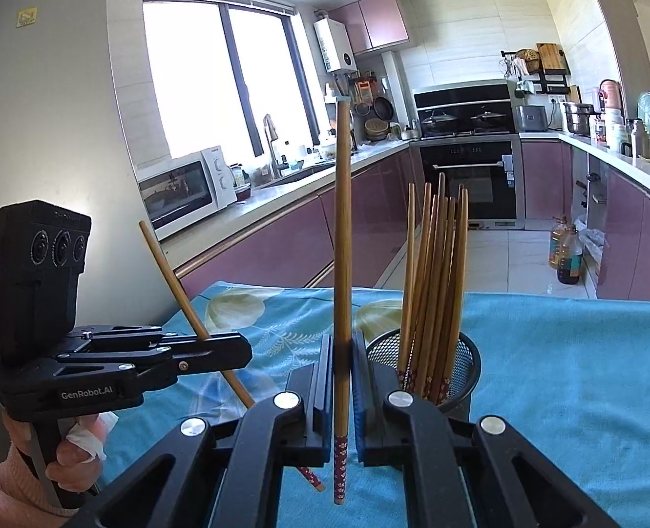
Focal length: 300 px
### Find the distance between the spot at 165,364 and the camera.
Its depth is about 0.4 feet.

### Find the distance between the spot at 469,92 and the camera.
Its depth is about 6.7 feet.

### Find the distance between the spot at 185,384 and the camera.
Its depth is about 1.2 feet.

